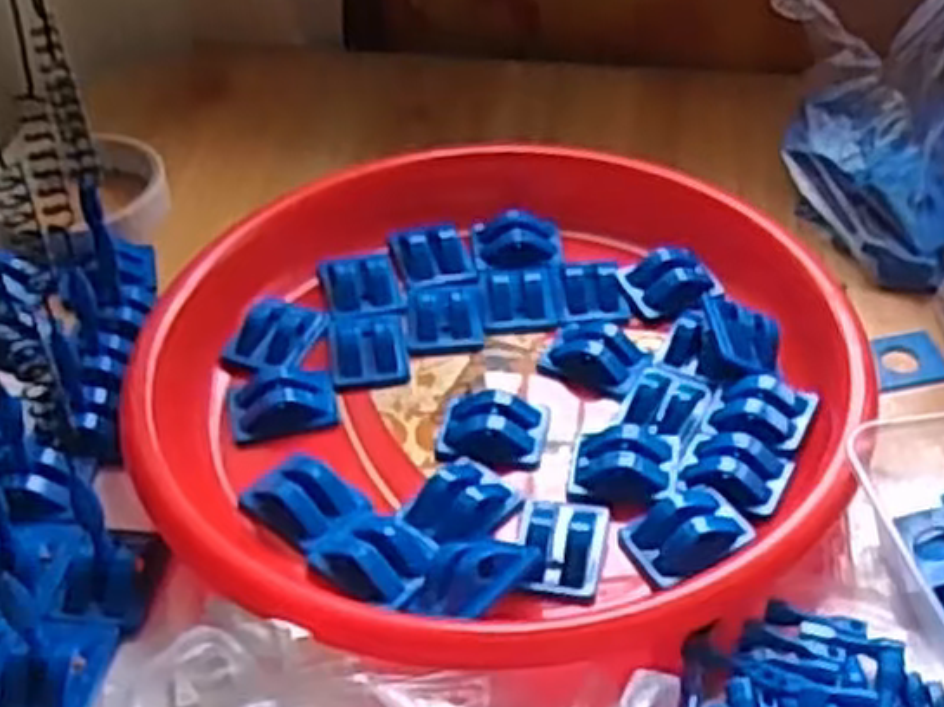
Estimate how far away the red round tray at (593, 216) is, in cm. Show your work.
Edges: (120, 405), (878, 405)
Physical size ≈ 32.1 cm
Size in the image = 878 - 120 = 758 px
Focal length ≈ 1270 px
Distance from the camera = focal length · physical size / size in the image = 1270 · 32.1 / 758 = 53.8 cm
